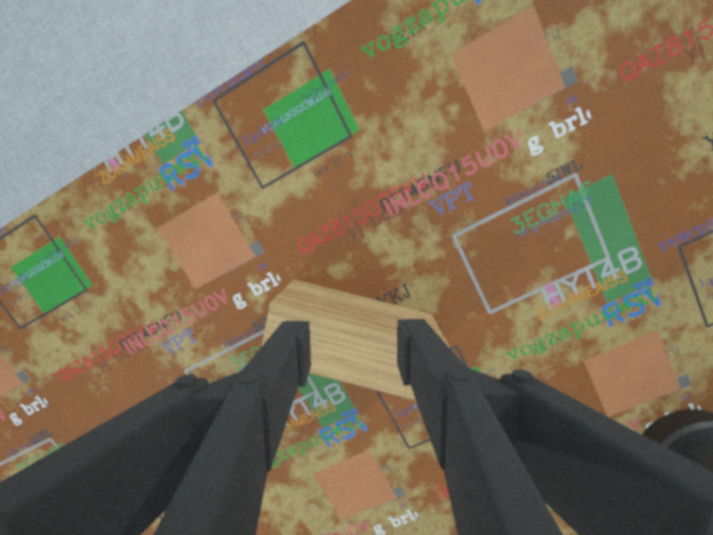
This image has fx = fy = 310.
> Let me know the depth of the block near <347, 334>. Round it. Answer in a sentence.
The block near <347, 334> sits about 22 centimeters away.
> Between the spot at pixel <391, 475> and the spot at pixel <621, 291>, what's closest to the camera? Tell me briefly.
The spot at pixel <621, 291>, it seems.
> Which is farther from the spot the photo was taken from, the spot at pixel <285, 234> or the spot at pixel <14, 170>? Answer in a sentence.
The spot at pixel <14, 170>, it's more distant.
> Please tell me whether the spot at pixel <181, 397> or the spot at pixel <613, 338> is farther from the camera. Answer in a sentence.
The spot at pixel <613, 338> lies farther out.
